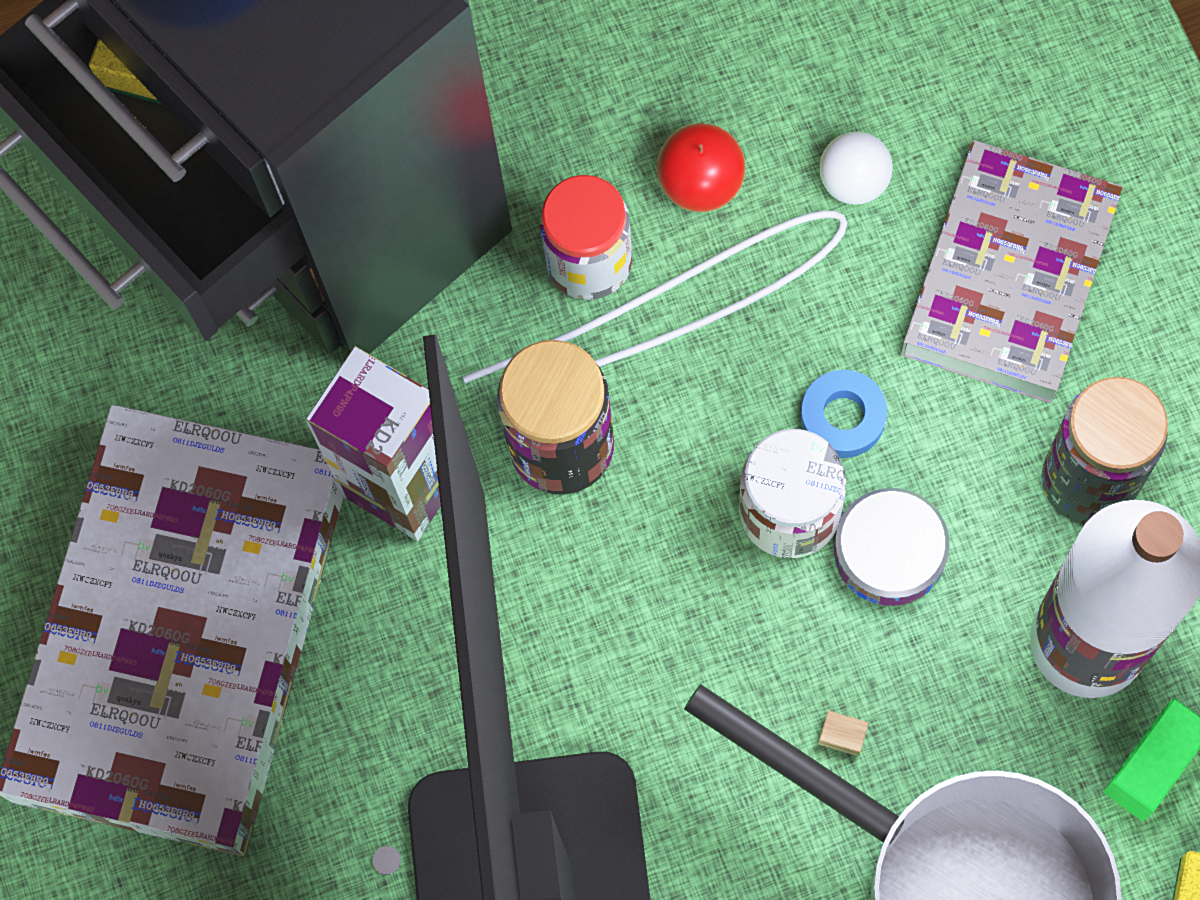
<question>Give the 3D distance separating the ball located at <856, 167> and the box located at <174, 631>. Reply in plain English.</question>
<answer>Going straight from the ball located at <856, 167> to the box located at <174, 631> covers 2 feet.</answer>
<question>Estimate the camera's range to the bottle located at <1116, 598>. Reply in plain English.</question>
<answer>Relative to the camera, the bottle located at <1116, 598> sits at a depth of 5 feet.</answer>
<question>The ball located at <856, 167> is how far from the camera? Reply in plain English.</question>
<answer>In camera coordinates, the ball located at <856, 167> has a depth of 6 feet.</answer>
